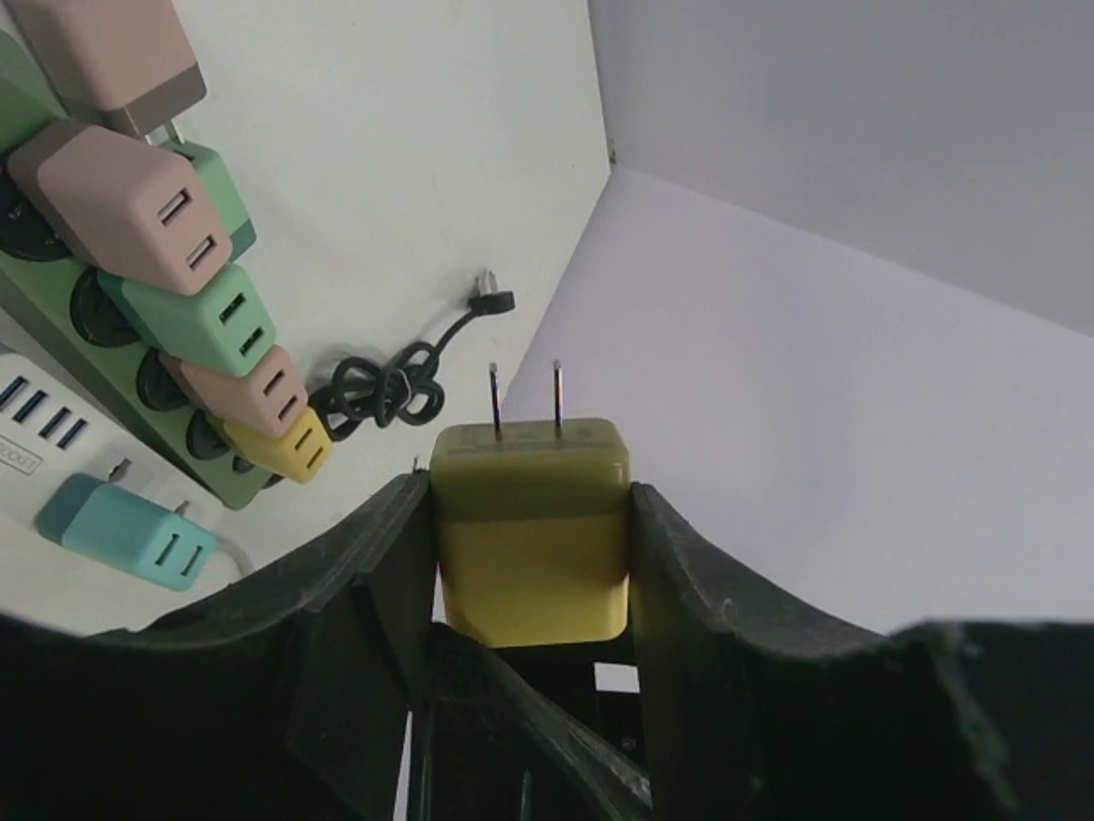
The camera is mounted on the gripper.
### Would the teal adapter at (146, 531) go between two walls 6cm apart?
Yes.

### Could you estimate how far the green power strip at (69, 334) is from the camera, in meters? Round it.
About 0.23m.

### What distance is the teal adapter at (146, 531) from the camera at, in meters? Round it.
About 0.24m.

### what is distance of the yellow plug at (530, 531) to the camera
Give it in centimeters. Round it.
About 13cm.

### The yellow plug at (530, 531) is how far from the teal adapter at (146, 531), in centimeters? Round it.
About 18cm.

